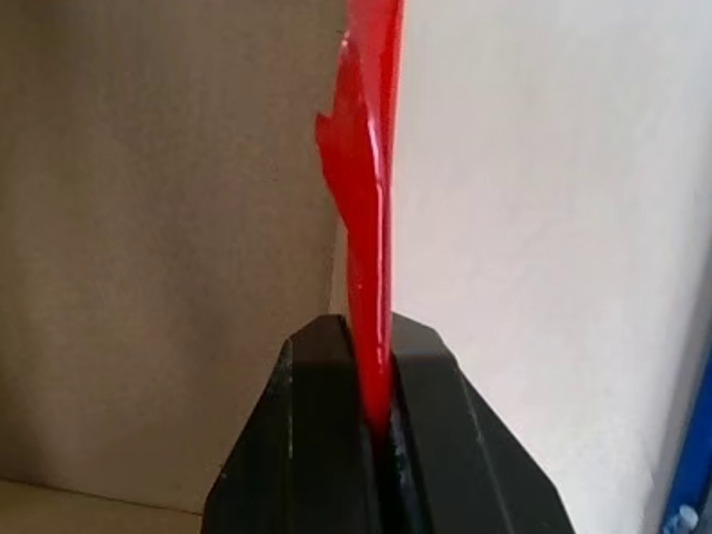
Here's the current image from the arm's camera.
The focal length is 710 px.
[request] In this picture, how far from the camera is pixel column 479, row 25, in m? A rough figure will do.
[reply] roughly 0.18 metres
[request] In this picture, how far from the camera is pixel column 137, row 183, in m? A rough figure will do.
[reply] roughly 0.15 metres
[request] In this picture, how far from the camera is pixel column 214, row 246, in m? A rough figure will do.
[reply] roughly 0.15 metres
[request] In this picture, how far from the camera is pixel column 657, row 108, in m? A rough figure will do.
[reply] roughly 0.18 metres
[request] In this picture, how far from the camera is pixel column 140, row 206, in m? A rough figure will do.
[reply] roughly 0.15 metres
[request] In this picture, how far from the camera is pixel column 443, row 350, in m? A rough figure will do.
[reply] roughly 0.08 metres
